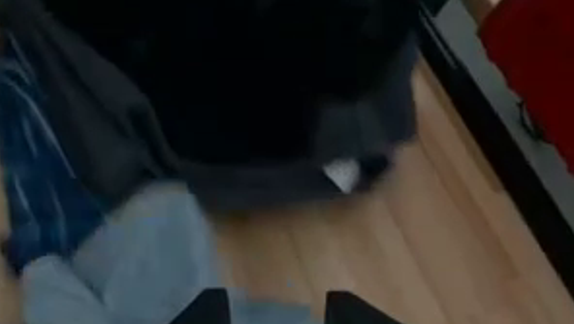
> Need depth of the point at (225, 169) from the camera.
approximately 37.2cm
> The point at (317, 171) and the point at (481, 59): which is further from the camera?
the point at (481, 59)
> Depth to the point at (132, 92), please.
approximately 34.5cm
> Which is nearer to us in this shot, the point at (348, 218) or the point at (481, 70)?
the point at (348, 218)
> Can you tell how far the point at (567, 6) is from the camera?
approximately 53.3cm
